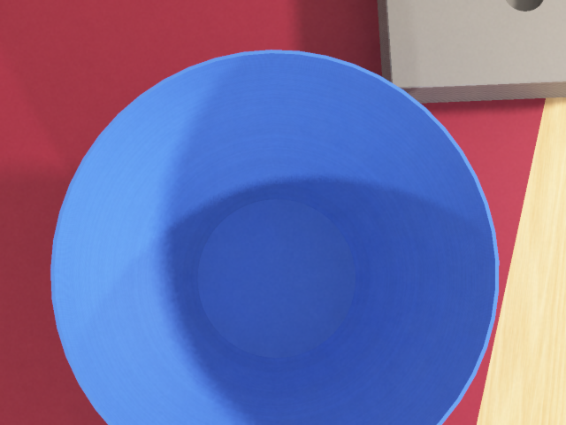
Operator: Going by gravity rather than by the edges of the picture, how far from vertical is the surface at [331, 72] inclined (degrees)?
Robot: 9
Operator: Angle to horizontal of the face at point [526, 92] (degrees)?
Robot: 90
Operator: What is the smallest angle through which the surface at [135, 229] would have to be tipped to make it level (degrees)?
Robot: 61
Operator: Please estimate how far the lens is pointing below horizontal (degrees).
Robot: 82
